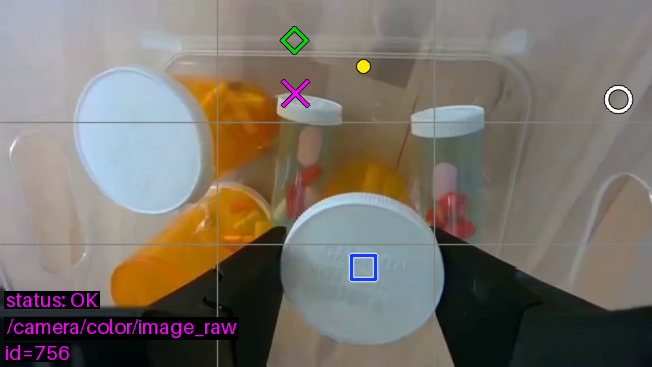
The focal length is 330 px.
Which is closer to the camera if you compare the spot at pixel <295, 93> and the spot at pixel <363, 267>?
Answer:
spot at pixel <363, 267>
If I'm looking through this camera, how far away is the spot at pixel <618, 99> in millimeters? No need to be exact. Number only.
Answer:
130
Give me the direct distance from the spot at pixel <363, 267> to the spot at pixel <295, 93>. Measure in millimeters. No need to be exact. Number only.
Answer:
97
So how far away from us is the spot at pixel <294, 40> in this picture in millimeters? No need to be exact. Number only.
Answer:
148
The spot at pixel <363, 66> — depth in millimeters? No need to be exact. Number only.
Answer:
146
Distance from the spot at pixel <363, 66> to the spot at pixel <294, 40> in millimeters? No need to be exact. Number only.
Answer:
33
